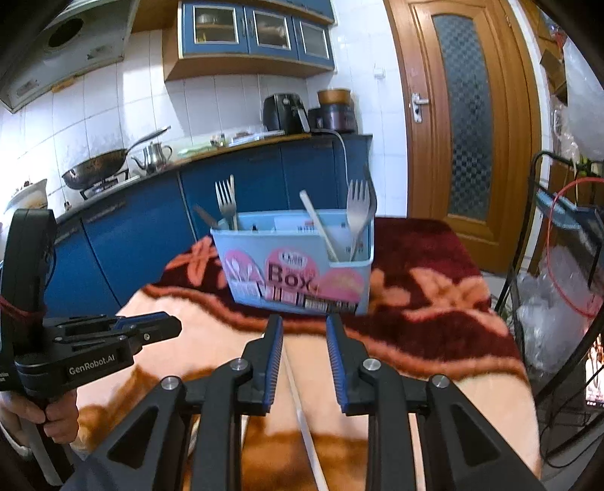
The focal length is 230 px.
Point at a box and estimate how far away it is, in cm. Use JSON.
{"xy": [278, 264], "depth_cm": 25.3}
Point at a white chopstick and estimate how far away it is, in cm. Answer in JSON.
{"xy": [305, 198], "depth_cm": 27.1}
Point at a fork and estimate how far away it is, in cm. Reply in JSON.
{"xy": [357, 201], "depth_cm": 25.4}
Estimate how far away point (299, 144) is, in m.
1.001
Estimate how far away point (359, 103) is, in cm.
127.7
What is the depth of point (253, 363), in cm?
8.0
